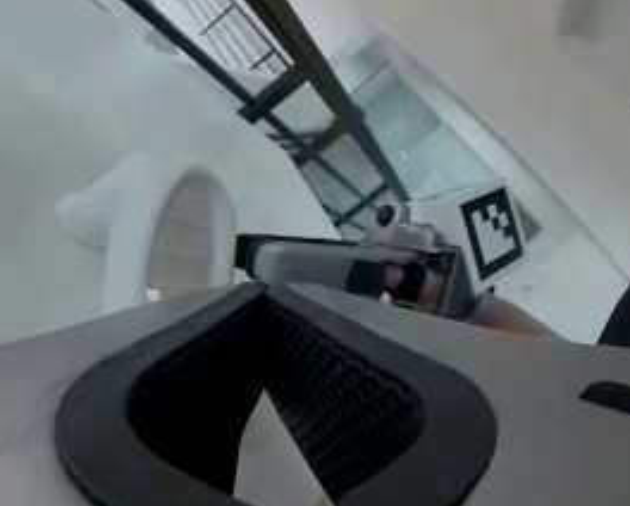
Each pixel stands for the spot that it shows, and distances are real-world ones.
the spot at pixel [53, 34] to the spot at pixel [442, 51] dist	385.9 centimetres.
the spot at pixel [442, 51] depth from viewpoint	326.2 centimetres.
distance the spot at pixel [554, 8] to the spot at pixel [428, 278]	394.2 centimetres.
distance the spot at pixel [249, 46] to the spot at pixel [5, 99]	487.9 centimetres.
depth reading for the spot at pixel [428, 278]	24.3 centimetres.
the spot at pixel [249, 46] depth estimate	421.6 centimetres.
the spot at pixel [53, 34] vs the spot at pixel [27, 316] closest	The spot at pixel [27, 316].
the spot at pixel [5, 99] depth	16.1 centimetres.
